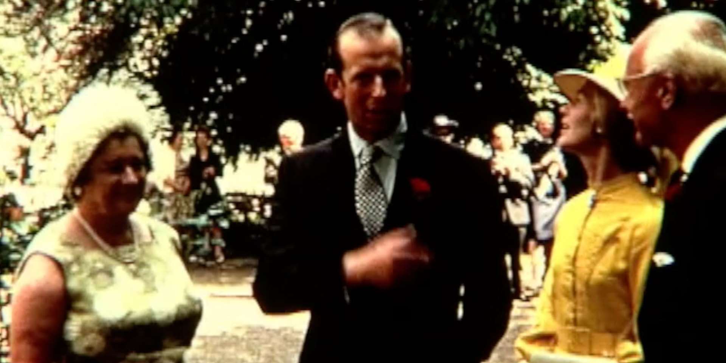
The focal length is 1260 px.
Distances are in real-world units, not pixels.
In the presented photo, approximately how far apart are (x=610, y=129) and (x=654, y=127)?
833 mm

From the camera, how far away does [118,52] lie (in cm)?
1908

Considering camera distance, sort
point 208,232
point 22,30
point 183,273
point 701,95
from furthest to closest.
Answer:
1. point 22,30
2. point 208,232
3. point 183,273
4. point 701,95

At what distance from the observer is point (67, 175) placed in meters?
3.31

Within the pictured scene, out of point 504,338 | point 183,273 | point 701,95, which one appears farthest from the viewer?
point 504,338

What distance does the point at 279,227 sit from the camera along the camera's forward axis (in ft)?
10.2

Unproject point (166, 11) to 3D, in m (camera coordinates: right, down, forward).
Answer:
(-2.68, -2.31, 17.19)

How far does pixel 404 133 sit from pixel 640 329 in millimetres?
760

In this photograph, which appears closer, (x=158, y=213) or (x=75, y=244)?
(x=75, y=244)

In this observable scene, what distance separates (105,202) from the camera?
10.9 feet

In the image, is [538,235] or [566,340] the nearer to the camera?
[566,340]

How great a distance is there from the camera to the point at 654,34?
296 centimetres

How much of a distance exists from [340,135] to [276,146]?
52.6 ft

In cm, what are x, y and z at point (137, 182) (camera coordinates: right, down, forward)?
(-60, 0, 335)

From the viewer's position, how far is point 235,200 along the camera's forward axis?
63.0 feet

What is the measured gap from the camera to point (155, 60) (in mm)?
19438

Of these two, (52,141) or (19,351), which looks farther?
(52,141)

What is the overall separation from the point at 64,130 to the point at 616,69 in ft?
5.40

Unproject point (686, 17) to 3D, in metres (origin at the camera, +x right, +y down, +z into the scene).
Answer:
(0.76, -0.39, 2.96)

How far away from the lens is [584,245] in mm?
3762

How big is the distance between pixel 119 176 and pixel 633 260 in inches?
58.3

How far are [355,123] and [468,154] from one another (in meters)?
0.29

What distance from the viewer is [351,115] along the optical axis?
3098 millimetres
